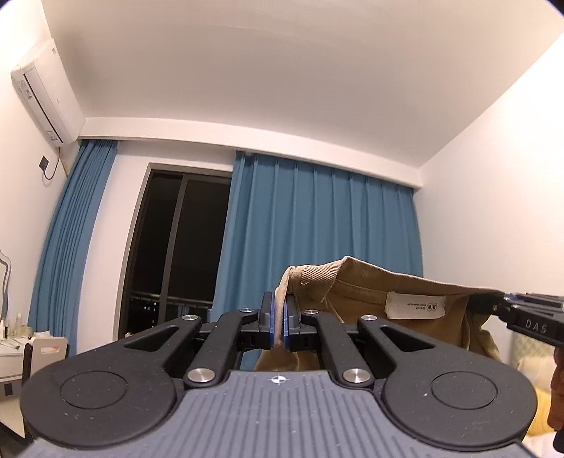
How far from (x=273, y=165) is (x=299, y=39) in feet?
3.409

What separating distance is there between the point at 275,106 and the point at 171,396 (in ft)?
6.390

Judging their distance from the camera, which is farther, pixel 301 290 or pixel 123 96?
pixel 123 96

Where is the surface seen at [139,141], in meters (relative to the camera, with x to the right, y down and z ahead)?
(-1.174, -0.802, 1.919)

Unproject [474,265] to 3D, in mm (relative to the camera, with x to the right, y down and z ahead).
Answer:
(1377, 209, 1469)

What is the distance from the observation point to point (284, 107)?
1744 millimetres

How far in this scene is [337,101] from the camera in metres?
1.650

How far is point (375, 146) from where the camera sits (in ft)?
6.719

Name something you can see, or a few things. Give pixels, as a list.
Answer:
- air conditioner (46, 94)
- white chair (46, 352)
- tan ribbed-collar garment (416, 292)
- dark window (173, 254)

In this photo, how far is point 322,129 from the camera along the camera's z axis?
193.4 centimetres

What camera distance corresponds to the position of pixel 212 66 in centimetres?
139.2

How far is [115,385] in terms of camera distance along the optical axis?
0.048 metres

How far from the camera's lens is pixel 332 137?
201.1cm

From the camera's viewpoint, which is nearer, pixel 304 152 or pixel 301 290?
pixel 301 290

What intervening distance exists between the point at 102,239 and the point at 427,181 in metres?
2.759

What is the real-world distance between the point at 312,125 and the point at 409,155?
0.945 meters

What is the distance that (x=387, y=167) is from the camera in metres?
2.158

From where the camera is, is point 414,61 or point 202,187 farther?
point 202,187
